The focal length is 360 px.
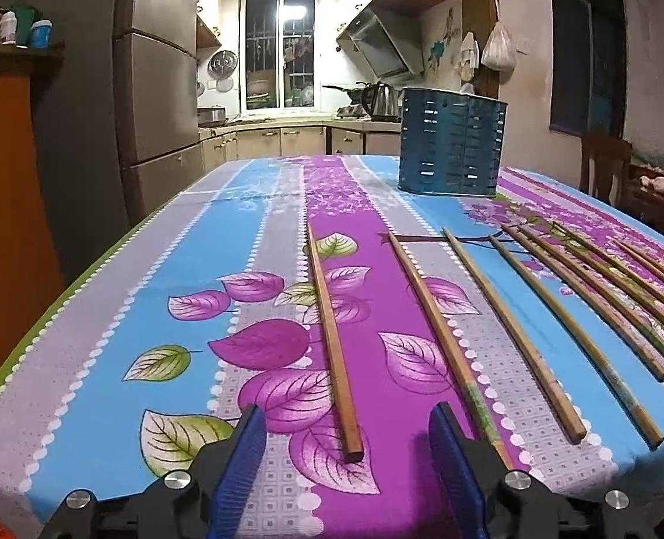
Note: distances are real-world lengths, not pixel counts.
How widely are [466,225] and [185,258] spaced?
26.5 cm

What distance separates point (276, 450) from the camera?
0.115 m

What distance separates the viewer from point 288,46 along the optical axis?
3167 mm

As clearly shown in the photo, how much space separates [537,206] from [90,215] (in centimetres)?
98.3

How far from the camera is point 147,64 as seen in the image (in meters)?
0.739

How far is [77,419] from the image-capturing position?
0.119 m

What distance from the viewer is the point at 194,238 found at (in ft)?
1.033

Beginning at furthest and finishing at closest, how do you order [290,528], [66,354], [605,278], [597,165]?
[597,165] → [605,278] → [66,354] → [290,528]

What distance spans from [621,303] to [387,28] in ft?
8.138

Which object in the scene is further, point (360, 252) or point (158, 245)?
point (158, 245)

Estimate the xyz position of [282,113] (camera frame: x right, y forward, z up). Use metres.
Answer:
(-0.506, 3.392, 1.597)

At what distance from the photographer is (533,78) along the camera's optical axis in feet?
4.661

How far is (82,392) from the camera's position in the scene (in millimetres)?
135

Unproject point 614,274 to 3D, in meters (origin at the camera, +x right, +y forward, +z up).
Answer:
(0.250, 0.249, 0.005)

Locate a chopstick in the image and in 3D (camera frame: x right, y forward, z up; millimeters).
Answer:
[333, 336], at (1, 170, -32)

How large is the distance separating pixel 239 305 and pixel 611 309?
25.4 centimetres

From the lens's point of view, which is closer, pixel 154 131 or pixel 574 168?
pixel 154 131

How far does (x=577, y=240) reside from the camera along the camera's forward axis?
324 mm
